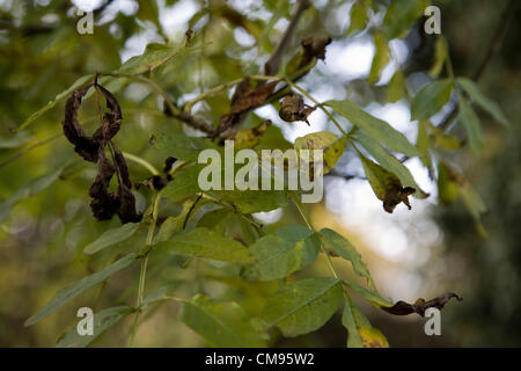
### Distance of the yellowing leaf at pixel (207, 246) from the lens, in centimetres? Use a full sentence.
The yellowing leaf at pixel (207, 246) appears at a camera distance of 42.8 cm.

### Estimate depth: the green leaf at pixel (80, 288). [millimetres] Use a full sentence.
Along the camera's viewing axis, the green leaf at pixel (80, 288) is 438 mm out.

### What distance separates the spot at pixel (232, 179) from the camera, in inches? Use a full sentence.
The spot at pixel (232, 179) sits 18.1 in from the camera.

